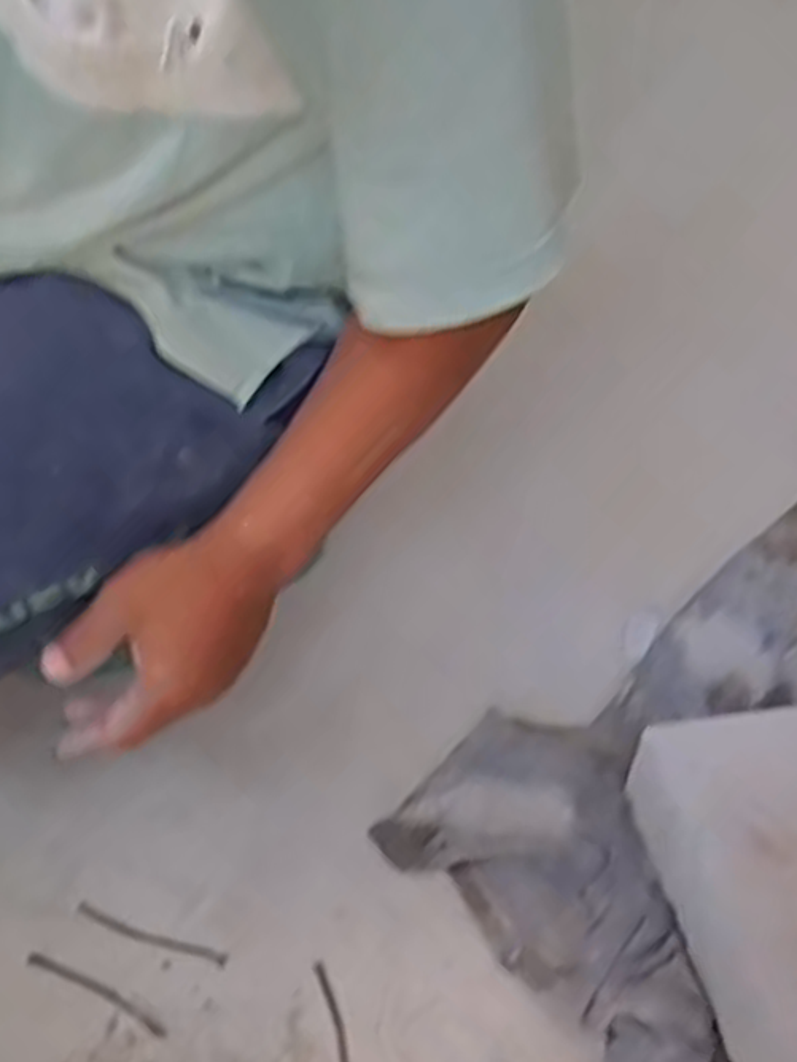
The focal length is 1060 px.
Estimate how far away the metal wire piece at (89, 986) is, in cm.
64.2
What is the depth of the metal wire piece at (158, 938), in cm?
63.8
